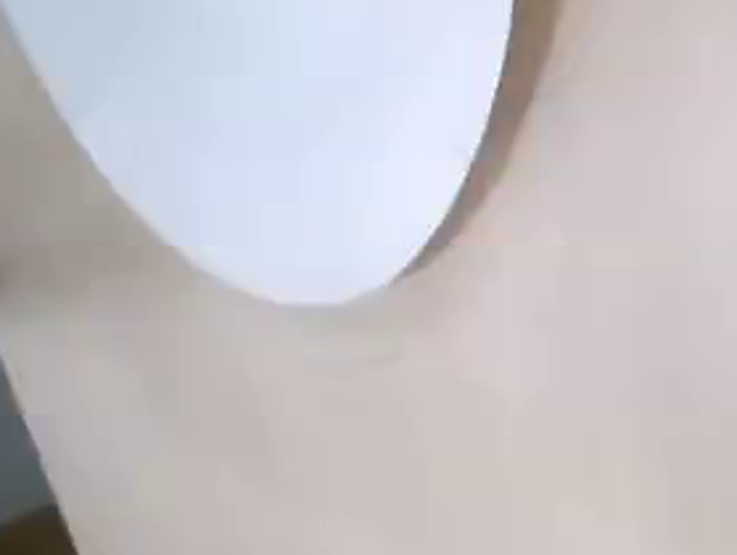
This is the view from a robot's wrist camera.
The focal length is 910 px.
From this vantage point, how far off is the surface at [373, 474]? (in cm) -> 19.4 centimetres
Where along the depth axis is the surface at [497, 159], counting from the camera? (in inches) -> 5.6 inches
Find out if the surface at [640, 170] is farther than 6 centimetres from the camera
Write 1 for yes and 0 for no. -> 1
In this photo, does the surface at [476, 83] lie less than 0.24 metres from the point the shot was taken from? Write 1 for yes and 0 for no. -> 1
